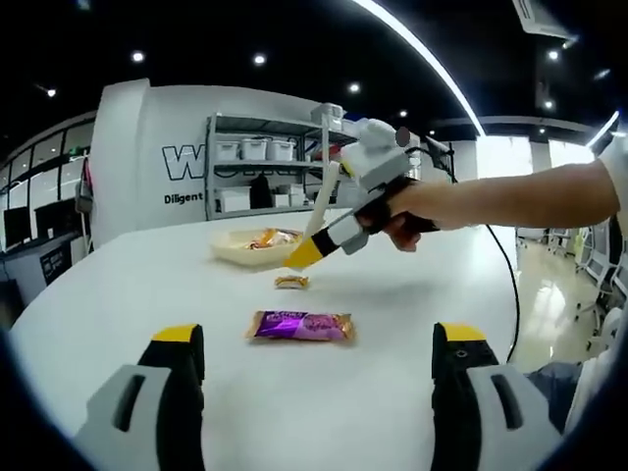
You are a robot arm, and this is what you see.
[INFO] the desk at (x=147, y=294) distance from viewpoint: 21.1 cm
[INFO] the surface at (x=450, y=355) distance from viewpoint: 6.6 cm
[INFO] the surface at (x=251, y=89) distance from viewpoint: 246.1 cm
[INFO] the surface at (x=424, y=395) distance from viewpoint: 9.1 cm
